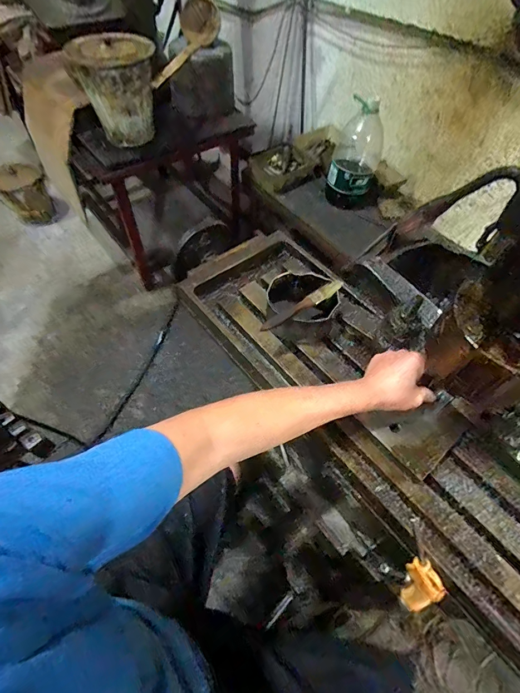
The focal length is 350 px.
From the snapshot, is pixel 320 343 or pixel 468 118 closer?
pixel 320 343

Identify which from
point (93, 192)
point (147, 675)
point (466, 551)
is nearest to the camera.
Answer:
point (147, 675)

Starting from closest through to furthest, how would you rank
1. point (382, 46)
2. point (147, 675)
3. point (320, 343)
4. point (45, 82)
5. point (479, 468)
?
point (147, 675) < point (479, 468) < point (320, 343) < point (45, 82) < point (382, 46)

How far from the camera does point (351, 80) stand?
157.6 cm

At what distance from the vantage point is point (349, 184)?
1.371 meters

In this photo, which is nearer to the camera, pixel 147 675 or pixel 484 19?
pixel 147 675

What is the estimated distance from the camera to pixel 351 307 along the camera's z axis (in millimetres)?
553

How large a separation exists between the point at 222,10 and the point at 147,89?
75.3cm

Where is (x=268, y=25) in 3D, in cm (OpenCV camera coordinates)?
(3.9, -144.4, 159.3)

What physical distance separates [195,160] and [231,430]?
2.148 m

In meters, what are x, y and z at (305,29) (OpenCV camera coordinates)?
(0.209, -1.460, 1.629)

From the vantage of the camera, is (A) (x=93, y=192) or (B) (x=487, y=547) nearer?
(B) (x=487, y=547)

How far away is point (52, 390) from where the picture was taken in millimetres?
1494

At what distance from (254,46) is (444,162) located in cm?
102.3

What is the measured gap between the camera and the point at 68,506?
0.726 ft

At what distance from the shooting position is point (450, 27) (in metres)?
1.248

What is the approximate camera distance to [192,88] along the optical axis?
48.71 inches

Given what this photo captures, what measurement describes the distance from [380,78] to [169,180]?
1.232m

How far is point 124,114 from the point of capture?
1.113 m

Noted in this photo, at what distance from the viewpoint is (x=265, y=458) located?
0.626 m

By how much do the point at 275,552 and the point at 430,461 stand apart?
295mm

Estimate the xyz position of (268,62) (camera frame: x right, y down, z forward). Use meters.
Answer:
(0.041, -1.368, 1.701)

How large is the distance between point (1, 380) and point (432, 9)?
216.4 centimetres
